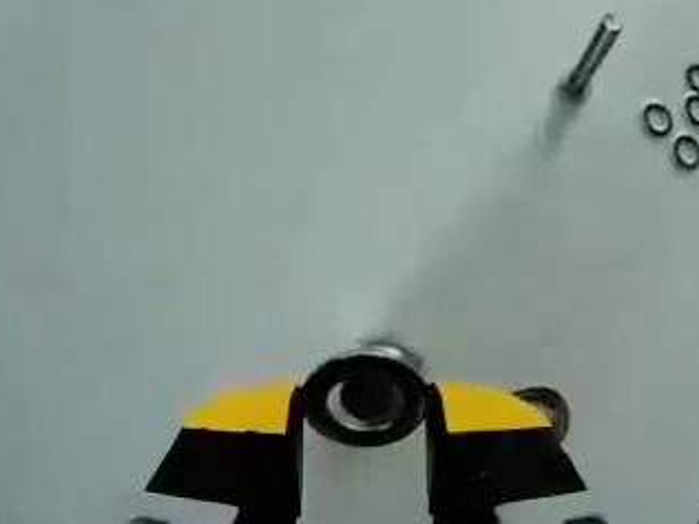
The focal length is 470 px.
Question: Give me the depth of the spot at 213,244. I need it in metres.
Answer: Maybe 0.220 m.

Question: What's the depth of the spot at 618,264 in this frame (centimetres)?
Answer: 19.0 cm, roughly.

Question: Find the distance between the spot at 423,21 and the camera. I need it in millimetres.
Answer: It's roughly 213 mm from the lens.

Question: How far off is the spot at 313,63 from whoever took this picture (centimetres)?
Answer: Estimated at 22.0 cm.

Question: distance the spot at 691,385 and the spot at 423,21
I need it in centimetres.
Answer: Around 23.0 cm.

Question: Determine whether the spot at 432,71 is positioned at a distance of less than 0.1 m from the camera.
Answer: No

